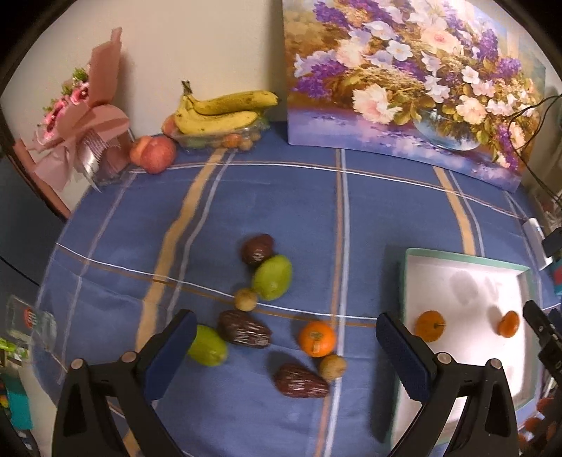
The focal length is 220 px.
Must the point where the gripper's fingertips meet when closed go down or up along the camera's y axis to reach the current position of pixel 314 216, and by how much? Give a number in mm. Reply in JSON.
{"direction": "up", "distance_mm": 75}

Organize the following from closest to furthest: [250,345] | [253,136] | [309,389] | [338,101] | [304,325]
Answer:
[309,389]
[250,345]
[304,325]
[338,101]
[253,136]

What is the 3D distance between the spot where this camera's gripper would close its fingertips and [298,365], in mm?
92

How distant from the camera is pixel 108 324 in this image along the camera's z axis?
0.216 metres

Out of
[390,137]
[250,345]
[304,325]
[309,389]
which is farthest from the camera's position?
[390,137]

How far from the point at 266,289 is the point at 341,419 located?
15.9 centimetres

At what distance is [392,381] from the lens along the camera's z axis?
0.569 ft

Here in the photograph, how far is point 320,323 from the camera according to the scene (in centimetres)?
19.5

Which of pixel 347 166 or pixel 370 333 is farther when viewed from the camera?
pixel 347 166

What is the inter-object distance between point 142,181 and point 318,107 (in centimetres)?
36.6

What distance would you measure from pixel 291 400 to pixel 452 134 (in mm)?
484

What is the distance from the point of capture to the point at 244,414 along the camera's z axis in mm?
168

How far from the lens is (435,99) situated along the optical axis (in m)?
0.234

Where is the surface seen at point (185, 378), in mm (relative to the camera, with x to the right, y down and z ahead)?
(-108, 145, 188)

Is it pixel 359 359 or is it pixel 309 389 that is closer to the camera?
pixel 309 389

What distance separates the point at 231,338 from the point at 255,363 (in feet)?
0.132

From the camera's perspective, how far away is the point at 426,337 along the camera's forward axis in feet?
0.569

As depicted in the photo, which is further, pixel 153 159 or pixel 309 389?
pixel 153 159

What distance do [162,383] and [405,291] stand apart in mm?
220

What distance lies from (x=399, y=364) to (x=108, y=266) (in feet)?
1.264

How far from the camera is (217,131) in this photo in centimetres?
32.6

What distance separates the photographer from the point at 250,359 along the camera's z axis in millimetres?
199

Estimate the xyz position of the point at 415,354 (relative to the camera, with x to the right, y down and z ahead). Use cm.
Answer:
(5.2, 4.3, 6.6)

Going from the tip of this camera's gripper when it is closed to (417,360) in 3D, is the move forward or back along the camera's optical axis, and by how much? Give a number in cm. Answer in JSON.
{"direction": "back", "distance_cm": 6.7}

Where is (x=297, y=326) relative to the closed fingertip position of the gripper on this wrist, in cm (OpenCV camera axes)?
(1.4, 4.8, 8.4)

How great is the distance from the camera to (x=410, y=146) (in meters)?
0.316

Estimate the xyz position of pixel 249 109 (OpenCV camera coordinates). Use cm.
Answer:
(-6.1, -24.7, 32.5)
